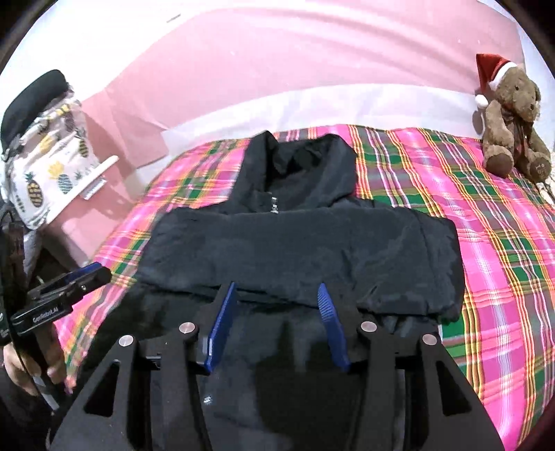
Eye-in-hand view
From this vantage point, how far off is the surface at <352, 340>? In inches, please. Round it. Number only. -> 3
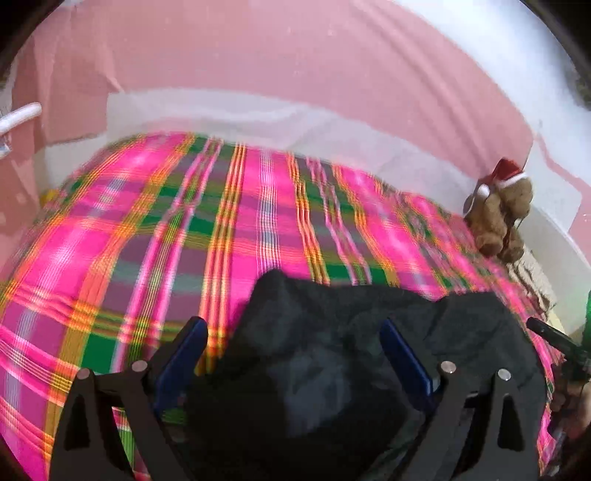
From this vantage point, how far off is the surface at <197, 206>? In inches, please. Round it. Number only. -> 13
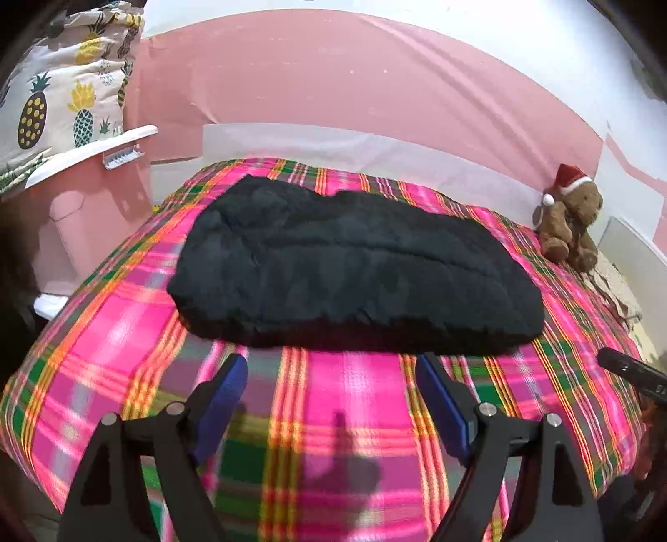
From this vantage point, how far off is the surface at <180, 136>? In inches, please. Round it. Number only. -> 29
